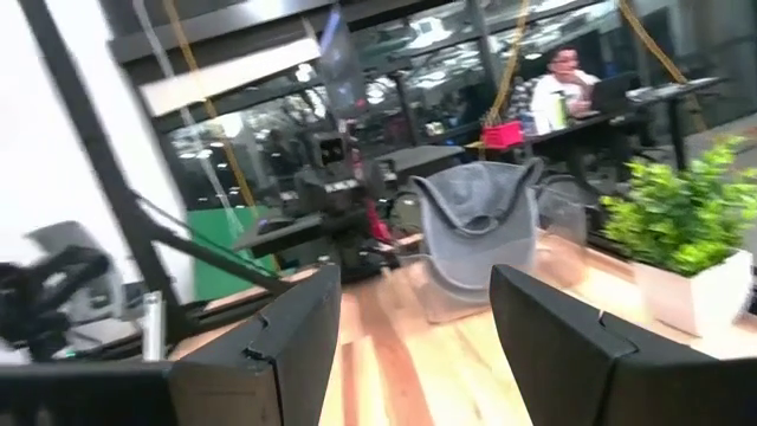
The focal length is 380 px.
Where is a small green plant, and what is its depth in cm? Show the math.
Position in the image: (677, 225)
Edge pixels: (672, 169), (699, 271)
Size in pixels = √((699 − 672)² + (271 − 169)²) = 106 px
True size ≈ 9.3 cm
Depth = focal length × true size / size in pixels = 380 × 9.3 / 106 = 33.3 cm
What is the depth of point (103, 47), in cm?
321.0
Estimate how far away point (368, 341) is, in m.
0.531
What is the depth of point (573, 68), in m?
2.876
